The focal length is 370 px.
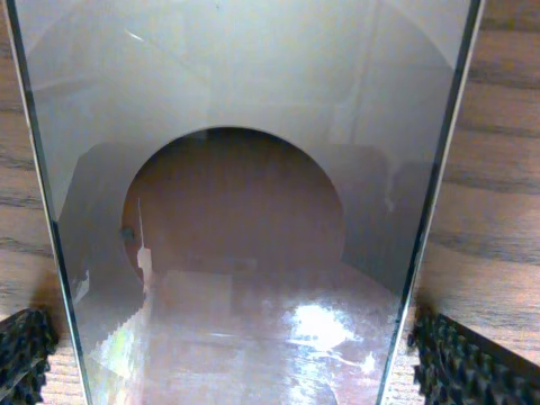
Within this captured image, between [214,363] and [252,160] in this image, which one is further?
[214,363]

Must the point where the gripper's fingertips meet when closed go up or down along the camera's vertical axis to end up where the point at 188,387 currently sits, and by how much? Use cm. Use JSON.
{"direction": "down", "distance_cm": 1.8}

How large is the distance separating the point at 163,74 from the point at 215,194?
26 mm

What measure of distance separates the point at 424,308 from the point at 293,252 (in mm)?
38

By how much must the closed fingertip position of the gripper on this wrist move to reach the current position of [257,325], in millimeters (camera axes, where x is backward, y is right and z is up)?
(2, 5, 2)

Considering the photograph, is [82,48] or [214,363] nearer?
[82,48]

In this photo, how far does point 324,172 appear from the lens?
0.078 m

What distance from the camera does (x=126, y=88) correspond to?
0.069 meters

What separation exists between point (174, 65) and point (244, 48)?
0.014 metres

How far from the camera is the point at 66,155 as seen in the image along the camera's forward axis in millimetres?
74

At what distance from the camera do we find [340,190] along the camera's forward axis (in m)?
0.080

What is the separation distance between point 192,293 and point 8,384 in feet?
0.144

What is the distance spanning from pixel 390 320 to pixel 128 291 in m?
0.066

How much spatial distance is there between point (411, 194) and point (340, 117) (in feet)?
0.079

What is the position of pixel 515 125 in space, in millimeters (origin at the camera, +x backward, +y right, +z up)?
(-78, 50, 16)

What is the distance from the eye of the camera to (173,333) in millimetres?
93

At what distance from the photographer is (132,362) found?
96mm

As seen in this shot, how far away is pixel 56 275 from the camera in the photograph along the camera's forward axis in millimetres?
86

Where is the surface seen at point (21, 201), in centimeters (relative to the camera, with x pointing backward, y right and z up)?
(-7.8, -5.6, 0.0)

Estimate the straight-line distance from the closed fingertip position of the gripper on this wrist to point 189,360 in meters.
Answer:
0.016

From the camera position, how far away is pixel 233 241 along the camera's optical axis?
0.274 feet

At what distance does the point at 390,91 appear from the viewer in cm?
7.3

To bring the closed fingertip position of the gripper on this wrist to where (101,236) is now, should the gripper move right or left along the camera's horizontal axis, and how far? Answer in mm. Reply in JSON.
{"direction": "left", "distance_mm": 31}

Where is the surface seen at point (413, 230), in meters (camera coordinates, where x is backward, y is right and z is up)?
(-0.086, 0.032, -0.006)
